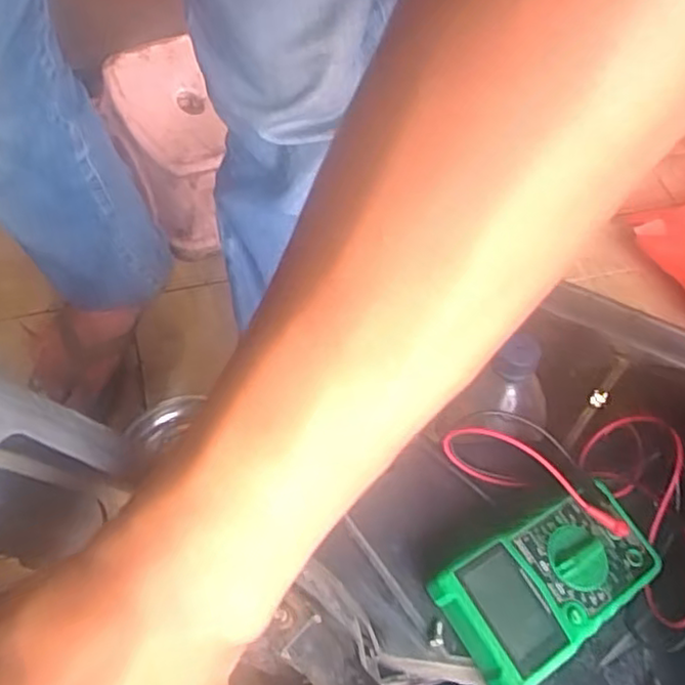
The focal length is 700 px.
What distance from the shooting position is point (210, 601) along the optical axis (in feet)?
0.65

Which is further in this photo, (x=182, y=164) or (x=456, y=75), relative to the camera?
(x=182, y=164)

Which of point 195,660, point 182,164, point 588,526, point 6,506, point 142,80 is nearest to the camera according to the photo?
point 195,660

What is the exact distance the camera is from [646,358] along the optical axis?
2.941 feet

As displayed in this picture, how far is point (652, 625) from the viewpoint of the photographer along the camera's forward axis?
1.466ft

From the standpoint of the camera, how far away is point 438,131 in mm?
144

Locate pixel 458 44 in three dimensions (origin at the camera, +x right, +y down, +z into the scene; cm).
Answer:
(2.3, -6.0, 14.1)

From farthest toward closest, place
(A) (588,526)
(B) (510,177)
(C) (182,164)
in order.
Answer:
(C) (182,164) > (A) (588,526) > (B) (510,177)

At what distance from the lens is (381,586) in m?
0.42

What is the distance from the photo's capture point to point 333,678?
0.28 m

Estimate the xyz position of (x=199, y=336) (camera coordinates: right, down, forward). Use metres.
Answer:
(-0.184, -0.008, 0.896)

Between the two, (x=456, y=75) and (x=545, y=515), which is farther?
(x=545, y=515)

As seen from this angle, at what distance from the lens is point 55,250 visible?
2.179 ft

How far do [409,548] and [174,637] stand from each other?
0.860ft

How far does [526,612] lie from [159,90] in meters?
0.80

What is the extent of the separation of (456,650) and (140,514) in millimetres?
279

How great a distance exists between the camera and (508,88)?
0.14m

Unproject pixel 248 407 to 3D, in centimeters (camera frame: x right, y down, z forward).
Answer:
(-2.4, 1.7, 18.0)

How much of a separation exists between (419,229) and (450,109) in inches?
1.00

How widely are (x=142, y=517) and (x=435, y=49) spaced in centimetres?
14.4

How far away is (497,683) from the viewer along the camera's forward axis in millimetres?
392

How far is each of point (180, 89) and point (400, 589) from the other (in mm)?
751

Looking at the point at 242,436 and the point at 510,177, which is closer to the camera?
the point at 510,177
